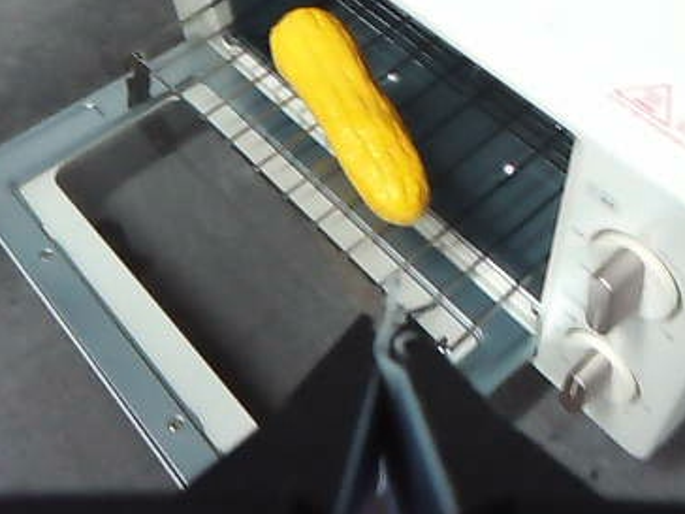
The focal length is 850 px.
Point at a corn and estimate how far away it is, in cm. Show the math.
Position in the image: (347, 112)
Endpoints: (323, 135), (385, 95)
Span in pixels = √((385 − 323)² + (135 − 95)²) = 74 px
True span ≈ 3.5 cm
Distance = focal length × true span ÷ span in pixels = 850 × 3.5 ÷ 74 = 40.2 cm
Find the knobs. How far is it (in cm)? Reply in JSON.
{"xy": [614, 279], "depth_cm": 27.9}
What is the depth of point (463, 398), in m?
0.10
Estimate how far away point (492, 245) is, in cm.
47.1
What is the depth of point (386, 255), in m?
0.47
